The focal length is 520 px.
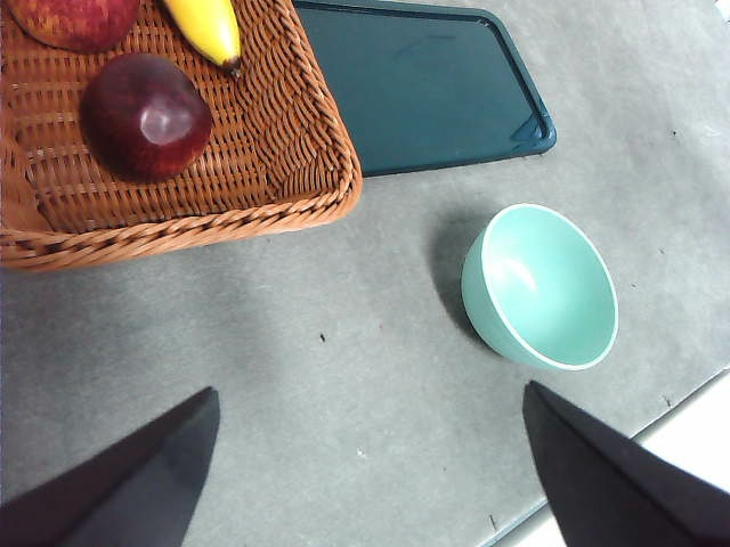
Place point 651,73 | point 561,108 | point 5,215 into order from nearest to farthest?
point 5,215
point 561,108
point 651,73

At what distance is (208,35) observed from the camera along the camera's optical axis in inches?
12.43

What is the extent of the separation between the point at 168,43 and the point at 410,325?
244 mm

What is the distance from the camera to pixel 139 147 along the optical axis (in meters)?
0.253

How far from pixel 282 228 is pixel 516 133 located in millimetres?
302

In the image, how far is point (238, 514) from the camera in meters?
0.267

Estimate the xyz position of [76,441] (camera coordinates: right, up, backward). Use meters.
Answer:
(-0.140, -0.079, -0.246)

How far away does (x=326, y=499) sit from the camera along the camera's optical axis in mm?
289

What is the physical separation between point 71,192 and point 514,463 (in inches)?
12.59

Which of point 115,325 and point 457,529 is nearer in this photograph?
point 115,325

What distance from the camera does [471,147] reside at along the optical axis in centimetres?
44.8

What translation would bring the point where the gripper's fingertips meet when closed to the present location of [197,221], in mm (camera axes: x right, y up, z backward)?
(-83, 54, -120)

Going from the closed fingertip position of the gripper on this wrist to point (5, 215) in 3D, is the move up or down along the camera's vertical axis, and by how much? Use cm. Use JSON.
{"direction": "up", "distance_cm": 5.5}

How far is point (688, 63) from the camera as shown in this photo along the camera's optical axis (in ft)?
2.421

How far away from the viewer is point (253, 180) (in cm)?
33.0

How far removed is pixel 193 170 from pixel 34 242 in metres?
0.118

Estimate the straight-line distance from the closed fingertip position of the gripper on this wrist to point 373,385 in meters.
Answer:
0.209

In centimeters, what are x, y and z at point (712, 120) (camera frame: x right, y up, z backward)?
(46.0, 21.0, -70.6)

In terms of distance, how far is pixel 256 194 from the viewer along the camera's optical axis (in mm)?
328

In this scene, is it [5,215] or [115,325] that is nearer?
[5,215]

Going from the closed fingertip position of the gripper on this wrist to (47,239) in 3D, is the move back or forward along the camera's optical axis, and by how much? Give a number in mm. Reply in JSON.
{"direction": "forward", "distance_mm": 90}

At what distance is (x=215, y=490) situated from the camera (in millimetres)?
266

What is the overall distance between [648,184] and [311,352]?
44.6 cm

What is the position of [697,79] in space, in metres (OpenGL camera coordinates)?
(0.457, 0.276, -0.733)

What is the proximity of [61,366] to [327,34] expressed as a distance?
311 millimetres

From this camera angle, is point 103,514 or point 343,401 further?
point 343,401

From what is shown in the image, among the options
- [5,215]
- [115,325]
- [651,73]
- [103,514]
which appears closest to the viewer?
[103,514]
